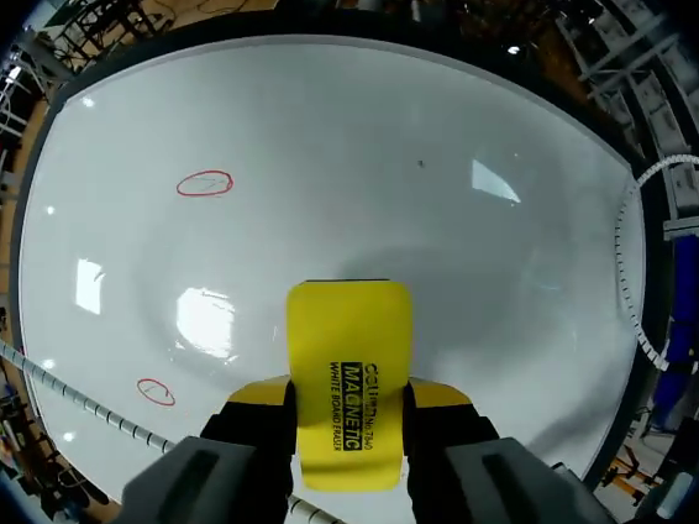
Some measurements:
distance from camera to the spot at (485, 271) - 6.2 inches
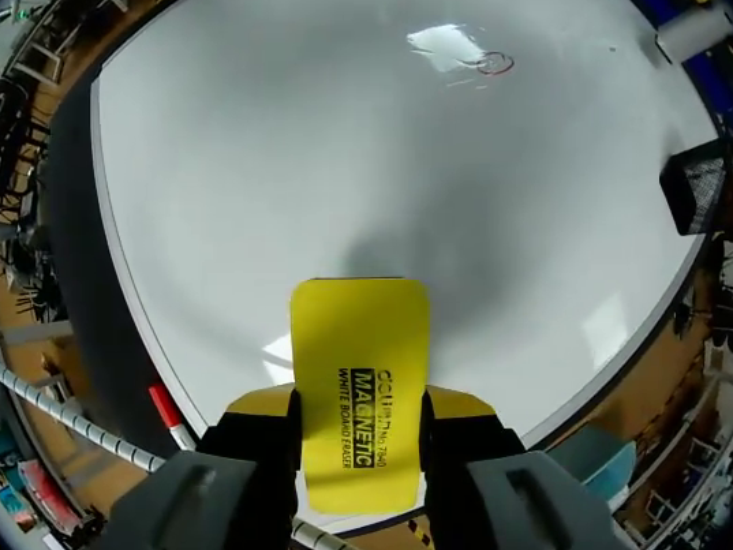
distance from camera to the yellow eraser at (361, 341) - 3.6 inches
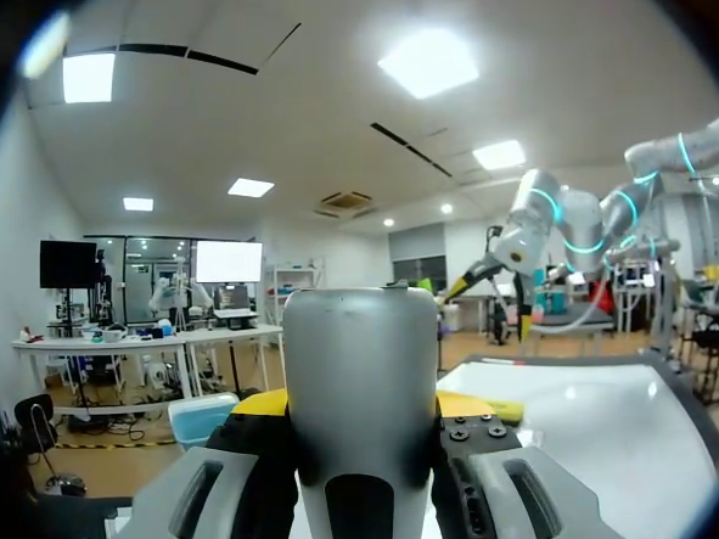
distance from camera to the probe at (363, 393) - 2.7 inches
